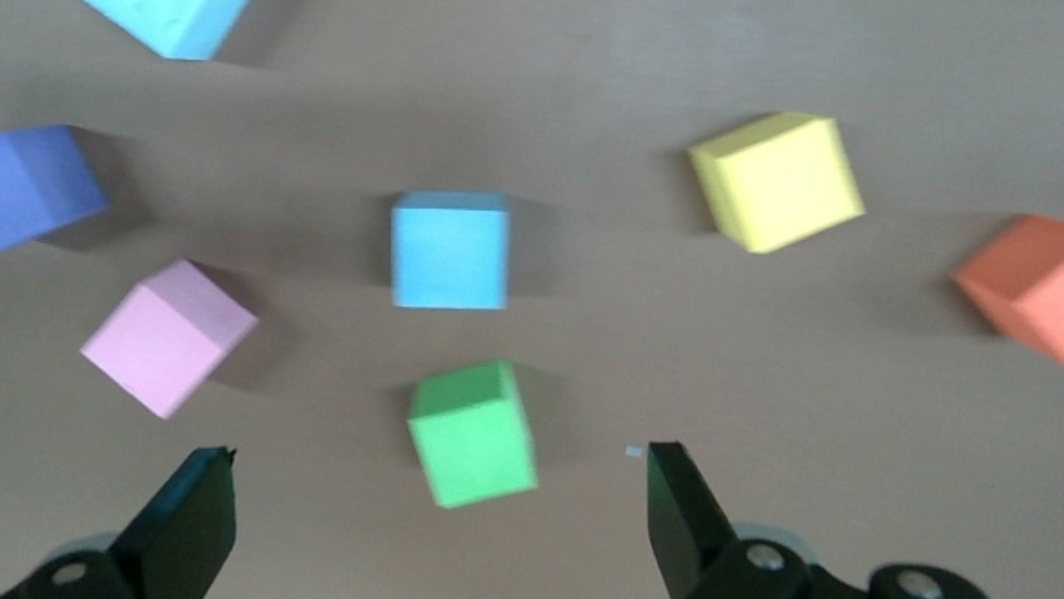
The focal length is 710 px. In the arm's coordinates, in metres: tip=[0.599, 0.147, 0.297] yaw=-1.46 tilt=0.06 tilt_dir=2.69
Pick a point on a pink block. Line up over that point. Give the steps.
Pink block: at (169, 336)
Where the gripper would land: (478, 235)
Gap right in the picture ≈ -0.183 m
Gap up in the picture ≈ -0.060 m
Picture right, in the arm's axes = (cos(yaw), sin(yaw)) = (cos(-1.46), sin(-1.46)) = (0.111, -0.994)
Picture up, in the arm's axes = (-sin(yaw), cos(yaw)) = (0.994, 0.111)
Move = gap right × picture right + gap up × picture up = -0.183 × (0.111, -0.994) + (-0.060) × (0.994, 0.111) = (-0.080, 0.175) m
Goal = tip + move = (0.599, 0.147) + (-0.080, 0.175) = (0.519, 0.322) m
Distance to move = √((-0.080)² + 0.175²) = 0.192 m
Lined up already (within 0.02 m)? 0.192 ≥ 0.02, so no
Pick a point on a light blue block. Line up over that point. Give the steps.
Light blue block: at (449, 253)
Where the gripper would land: (478, 235)
Gap right in the picture ≈ -0.016 m
Gap up in the picture ≈ -0.010 m
Picture right, in the arm's axes = (cos(yaw), sin(yaw)) = (cos(-1.46), sin(-1.46)) = (0.111, -0.994)
Picture up, in the arm's axes = (-sin(yaw), cos(yaw)) = (0.994, 0.111)
Move = gap right × picture right + gap up × picture up = -0.016 × (0.111, -0.994) + (-0.010) × (0.994, 0.111) = (-0.012, 0.015) m
Goal = tip + move = (0.599, 0.147) + (-0.012, 0.015) = (0.587, 0.162) m
Distance to move = √((-0.012)² + 0.015²) = 0.019 m
Lined up already (within 0.02 m)? 0.019 < 0.02, so yes
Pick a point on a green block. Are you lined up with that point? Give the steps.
Green block: at (474, 432)
Where the gripper would land: (478, 235)
Gap right in the picture ≈ -0.003 m
Gap up in the picture ≈ -0.122 m
Picture right, in the arm's axes = (cos(yaw), sin(yaw)) = (cos(-1.46), sin(-1.46)) = (0.111, -0.994)
Picture up, in the arm's axes = (-sin(yaw), cos(yaw)) = (0.994, 0.111)
Move = gap right × picture right + gap up × picture up = -0.003 × (0.111, -0.994) + (-0.122) × (0.994, 0.111) = (-0.122, -0.011) m
Goal = tip + move = (0.599, 0.147) + (-0.122, -0.011) = (0.477, 0.136) m
Distance to move = √((-0.122)² + (-0.011)²) = 0.122 m
Lined up (within 0.02 m)? 0.122 ≥ 0.02, so no
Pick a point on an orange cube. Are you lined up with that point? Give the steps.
Orange cube: at (1021, 284)
Where the gripper would land: (478, 235)
Gap right in the picture ≈ 0.326 m
Gap up in the picture ≈ -0.035 m
Picture right, in the arm's axes = (cos(yaw), sin(yaw)) = (cos(-1.46), sin(-1.46)) = (0.111, -0.994)
Picture up, in the arm's axes = (-sin(yaw), cos(yaw)) = (0.994, 0.111)
Move = gap right × picture right + gap up × picture up = 0.326 × (0.111, -0.994) + (-0.035) × (0.994, 0.111) = (0.001, -0.328) m
Goal = tip + move = (0.599, 0.147) + (0.001, -0.328) = (0.600, -0.181) m
Distance to move = √(0.001² + (-0.328)²) = 0.328 m
Lined up (within 0.02 m)? 0.328 ≥ 0.02, so no
